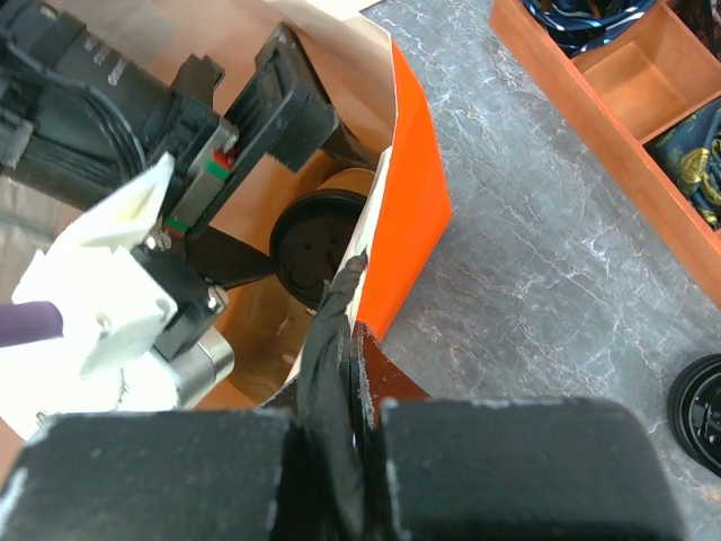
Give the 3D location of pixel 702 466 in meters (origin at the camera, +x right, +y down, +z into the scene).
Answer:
(0.269, 0.152, 0.341)

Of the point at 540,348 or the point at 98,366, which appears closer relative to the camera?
the point at 98,366

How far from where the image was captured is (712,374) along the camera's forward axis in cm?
31.5

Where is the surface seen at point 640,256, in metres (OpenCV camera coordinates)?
(0.237, -0.013, 0.366)

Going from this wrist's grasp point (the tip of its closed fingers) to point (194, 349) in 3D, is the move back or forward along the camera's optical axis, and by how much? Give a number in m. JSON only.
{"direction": "back", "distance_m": 0.046}

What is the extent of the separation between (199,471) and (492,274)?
0.37 meters

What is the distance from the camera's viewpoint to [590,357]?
36.2cm

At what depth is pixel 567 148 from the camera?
0.39 m

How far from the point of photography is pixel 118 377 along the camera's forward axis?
0.10m

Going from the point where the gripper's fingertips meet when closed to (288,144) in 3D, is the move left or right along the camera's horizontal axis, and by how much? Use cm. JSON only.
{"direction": "left", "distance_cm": 1.9}

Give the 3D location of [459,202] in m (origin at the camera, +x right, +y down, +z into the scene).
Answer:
(0.089, -0.061, 0.391)

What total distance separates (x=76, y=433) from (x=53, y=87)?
0.442 feet

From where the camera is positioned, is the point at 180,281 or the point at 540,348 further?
the point at 540,348

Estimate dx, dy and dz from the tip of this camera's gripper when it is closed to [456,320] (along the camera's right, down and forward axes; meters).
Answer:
(0.087, 0.021, 0.230)

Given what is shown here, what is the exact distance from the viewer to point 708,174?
0.32 meters

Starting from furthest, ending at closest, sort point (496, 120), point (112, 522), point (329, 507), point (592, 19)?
1. point (496, 120)
2. point (592, 19)
3. point (329, 507)
4. point (112, 522)

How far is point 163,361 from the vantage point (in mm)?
97

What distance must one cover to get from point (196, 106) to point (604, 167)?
0.36 metres

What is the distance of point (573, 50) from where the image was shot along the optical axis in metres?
0.34

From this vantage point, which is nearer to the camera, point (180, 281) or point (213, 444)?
point (213, 444)

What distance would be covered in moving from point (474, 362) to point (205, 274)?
0.804 feet

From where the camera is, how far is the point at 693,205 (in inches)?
12.81

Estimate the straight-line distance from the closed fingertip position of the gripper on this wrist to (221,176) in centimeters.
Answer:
6.5

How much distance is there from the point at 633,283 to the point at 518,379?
12.5cm

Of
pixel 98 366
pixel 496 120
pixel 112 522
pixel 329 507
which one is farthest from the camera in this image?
pixel 496 120

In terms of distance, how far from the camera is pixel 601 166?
37.9 centimetres

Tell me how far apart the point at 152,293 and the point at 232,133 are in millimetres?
59
